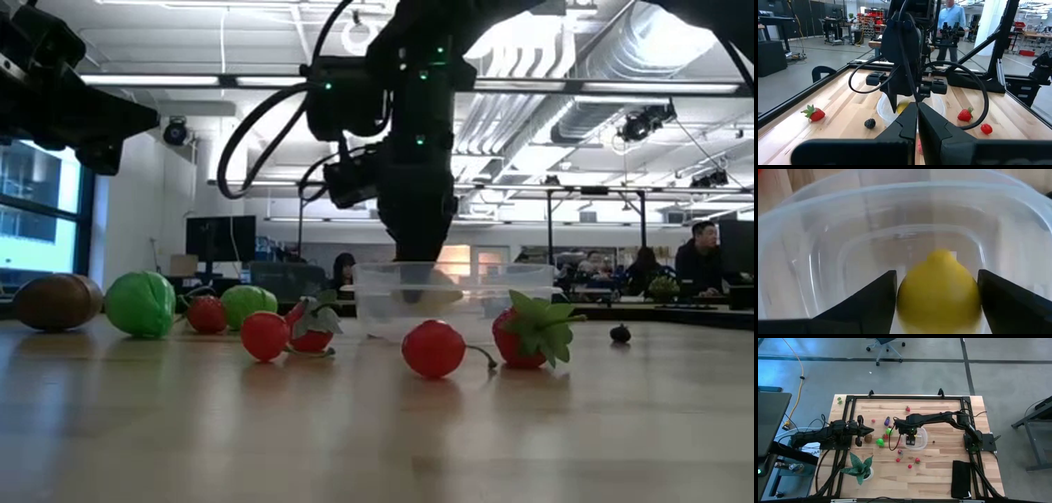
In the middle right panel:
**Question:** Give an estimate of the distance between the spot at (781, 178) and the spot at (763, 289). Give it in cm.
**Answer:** 8.2

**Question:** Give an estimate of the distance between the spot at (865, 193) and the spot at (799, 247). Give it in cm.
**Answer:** 6.1

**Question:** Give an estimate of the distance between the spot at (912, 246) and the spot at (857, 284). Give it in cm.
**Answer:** 5.0

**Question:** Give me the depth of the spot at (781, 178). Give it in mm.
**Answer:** 127

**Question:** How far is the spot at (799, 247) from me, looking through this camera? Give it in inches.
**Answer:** 5.5

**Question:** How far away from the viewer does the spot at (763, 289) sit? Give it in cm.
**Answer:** 15.2

